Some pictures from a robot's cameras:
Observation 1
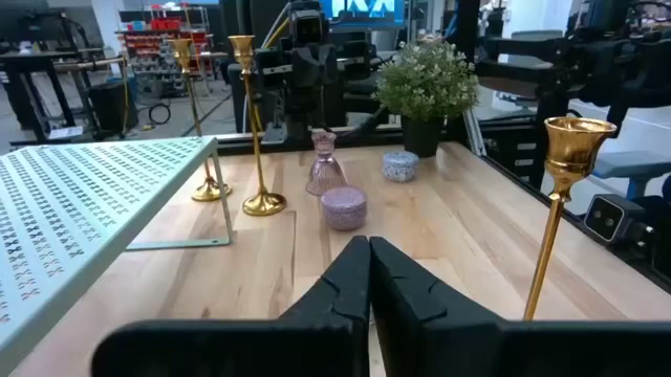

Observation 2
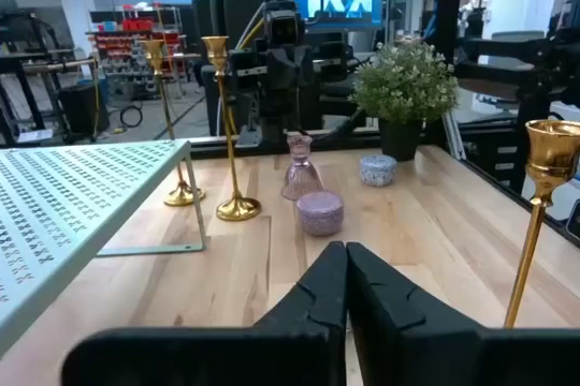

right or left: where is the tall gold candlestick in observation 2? Right
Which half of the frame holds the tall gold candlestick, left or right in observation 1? Right
